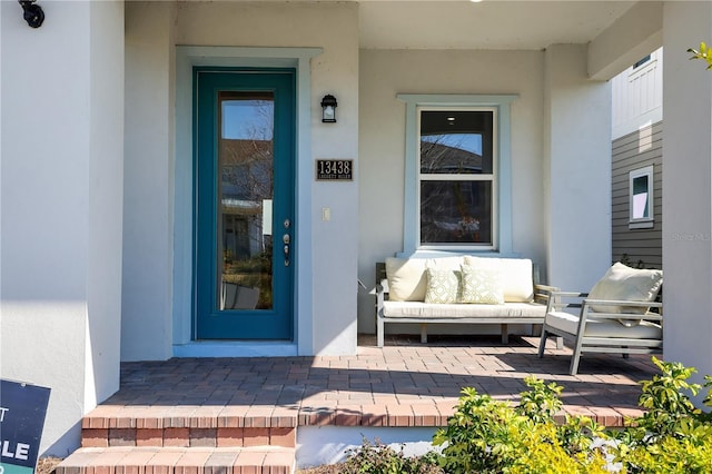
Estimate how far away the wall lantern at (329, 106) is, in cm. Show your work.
Endpoints: (329, 94), (329, 123)
Physical size ≈ 24.2 cm
Size in the image = 123 - 94 = 29 px
Focal length ≈ 600 px
Distance from the camera = focal length * physical size / size in the image = 600 * 24.2 / 29 = 500.7 cm
